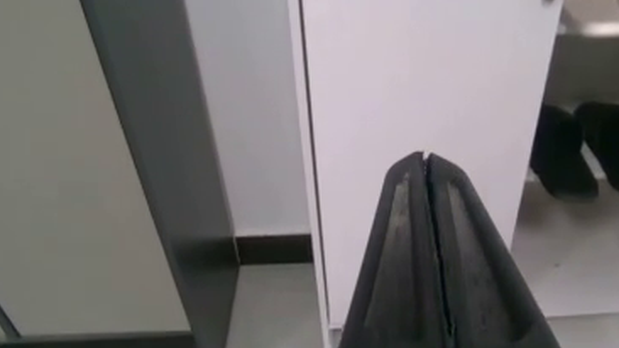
Query: From where the camera sits, does point (465,119) lie nearer than point (181,176)? Answer in JSON.
Result: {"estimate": true}
Query: Measure point (181,176) to point (61,249), straight line. Use cm. Answer in JSON.
Result: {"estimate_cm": 16.4}
Query: the depth at point (205,271)? Use cm. Answer in JSON.
Result: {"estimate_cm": 82.5}
Query: Point (61,249) is how far from the camera? Use cm. Answer in JSON.
Result: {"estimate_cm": 69.3}
Query: Say the depth of point (219,198). Use cm. Answer in JSON.
Result: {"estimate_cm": 91.7}
Query: I'd like the distance from the camera to point (533,163). Use cm. Answer in JSON.
Result: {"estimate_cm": 67.6}
Query: Is point (536,151) less than 200 centimeters away from where the picture was taken? Answer in JSON.
Result: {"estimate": true}
